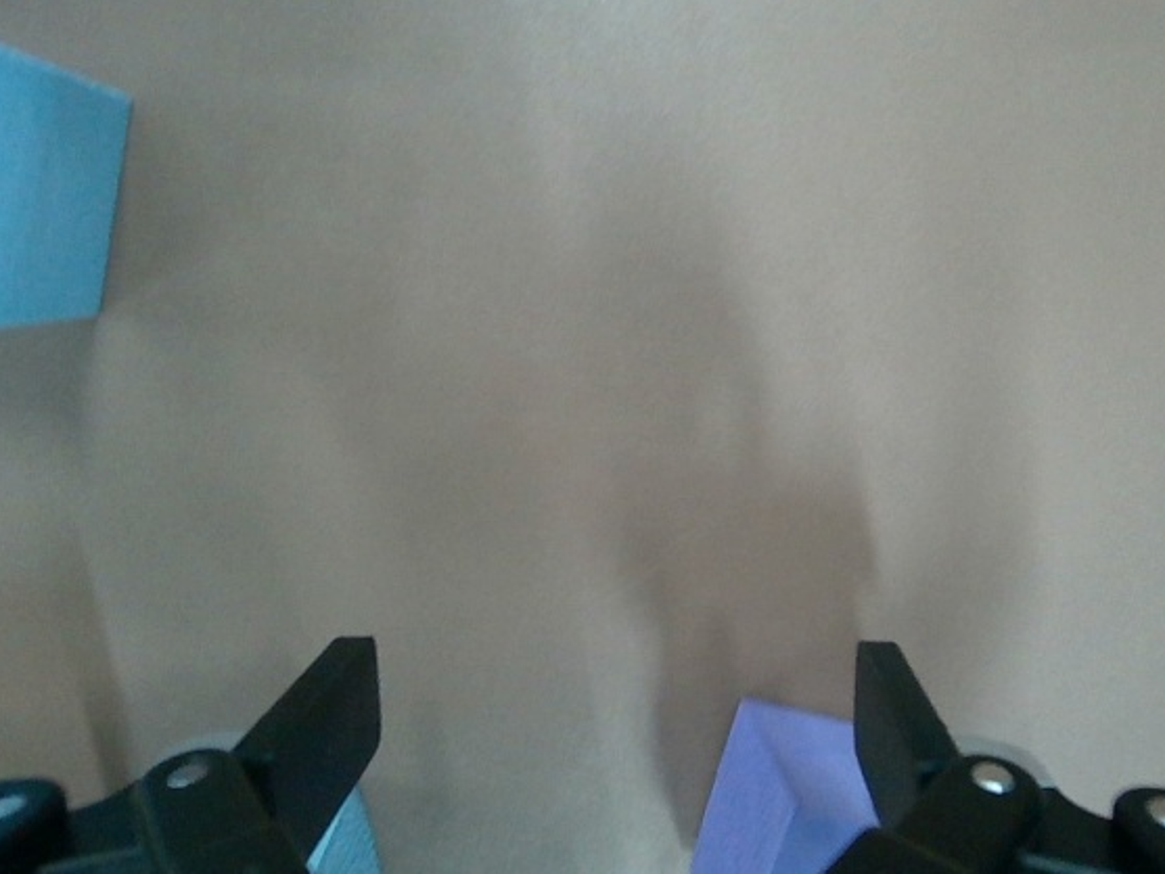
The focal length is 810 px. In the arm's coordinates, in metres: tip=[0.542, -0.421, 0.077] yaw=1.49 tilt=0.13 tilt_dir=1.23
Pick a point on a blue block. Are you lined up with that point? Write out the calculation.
Blue block: pixel (59, 126)
Going straight down, the gripper lands at: (599, 552)
Offset right in the image ≈ -0.126 m
Offset up in the image ≈ 0.122 m
Image right, in the arm's axes = (cos(yaw), sin(yaw)) = (cos(1.49), sin(1.49)) = (0.081, 0.997)
Image up, in the arm's axes = (-sin(yaw), cos(yaw)) = (-0.997, 0.081)
Move = offset right × image right + offset up × image up = -0.126 × (0.081, 0.997) + 0.122 × (-0.997, 0.081) = (-0.132, -0.116) m
Target = tip + move = (0.542, -0.421) + (-0.132, -0.116) = (0.410, -0.537) m
Length of the move = √((-0.132)² + (-0.116)²) = 0.176 m
Lined up (within 0.02 m)? 0.176 ≥ 0.02, so no
